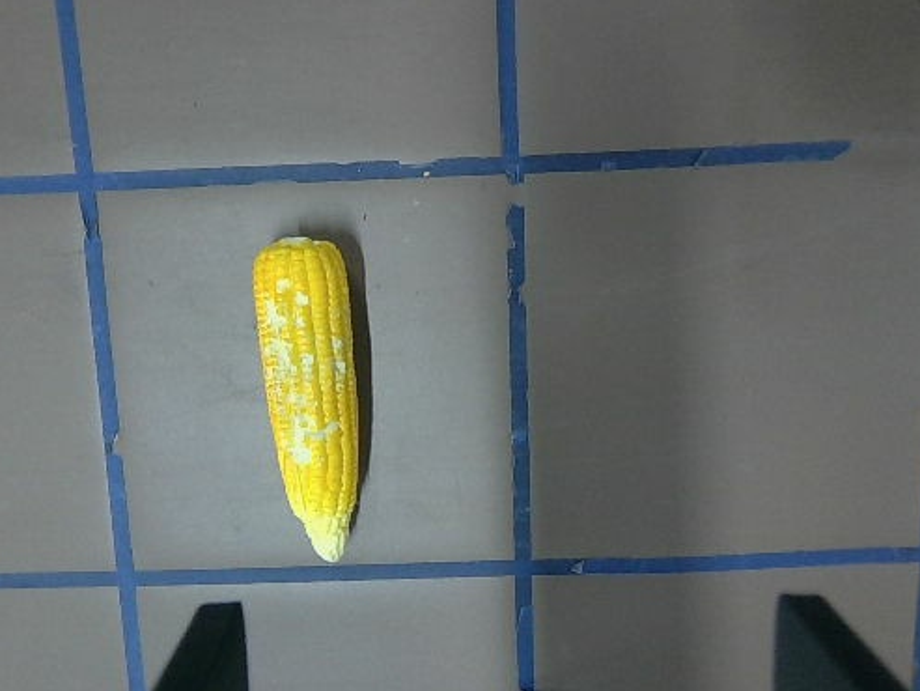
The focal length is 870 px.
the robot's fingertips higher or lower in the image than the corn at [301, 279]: lower
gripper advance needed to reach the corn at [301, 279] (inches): 11.4
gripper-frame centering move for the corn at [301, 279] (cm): 8.4 left; 4.1 up
